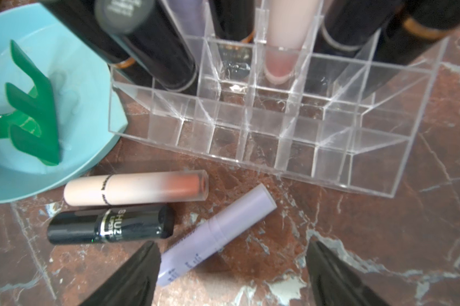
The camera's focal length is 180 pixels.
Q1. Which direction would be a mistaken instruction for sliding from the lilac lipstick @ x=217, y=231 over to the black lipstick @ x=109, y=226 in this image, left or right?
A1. right

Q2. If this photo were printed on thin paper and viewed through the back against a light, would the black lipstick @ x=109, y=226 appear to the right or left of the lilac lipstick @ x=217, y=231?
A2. right

